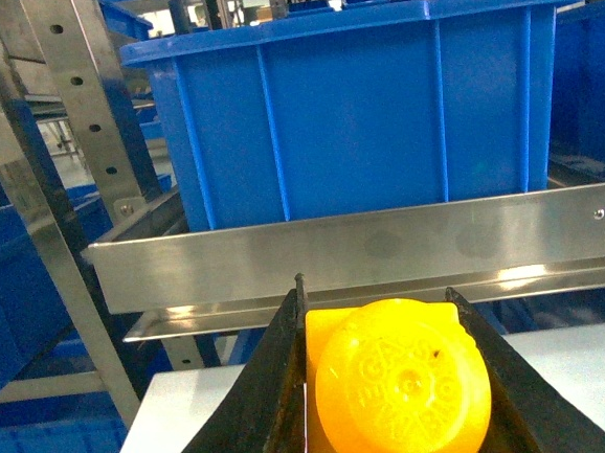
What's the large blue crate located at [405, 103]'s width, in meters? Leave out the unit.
0.155
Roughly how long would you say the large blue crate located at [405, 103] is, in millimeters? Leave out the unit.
306
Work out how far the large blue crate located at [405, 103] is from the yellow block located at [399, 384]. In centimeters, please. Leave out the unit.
28.9
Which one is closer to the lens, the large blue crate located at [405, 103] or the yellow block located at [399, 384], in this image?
yellow block
